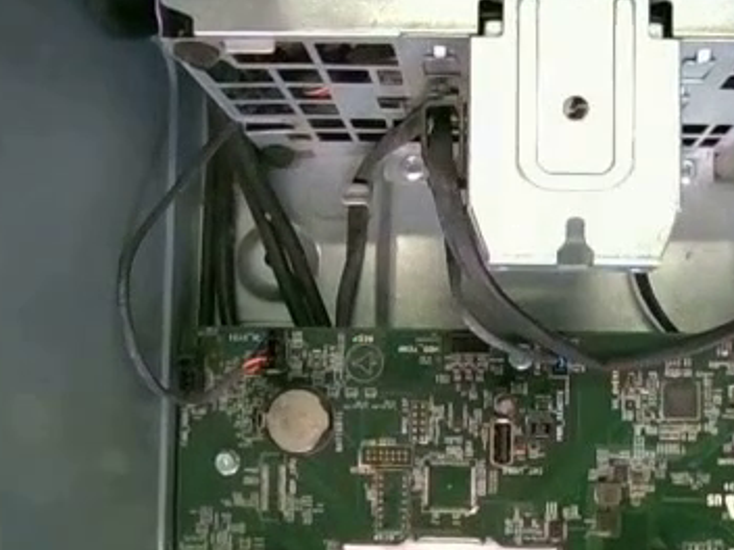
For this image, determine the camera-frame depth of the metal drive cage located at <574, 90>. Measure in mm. 189 mm
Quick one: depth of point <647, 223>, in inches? 7.2 in
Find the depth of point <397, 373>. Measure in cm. 26.7 cm
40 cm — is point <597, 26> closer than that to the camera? yes
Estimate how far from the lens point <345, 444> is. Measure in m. 0.266 m
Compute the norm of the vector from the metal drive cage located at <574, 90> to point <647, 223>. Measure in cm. 3.5 cm
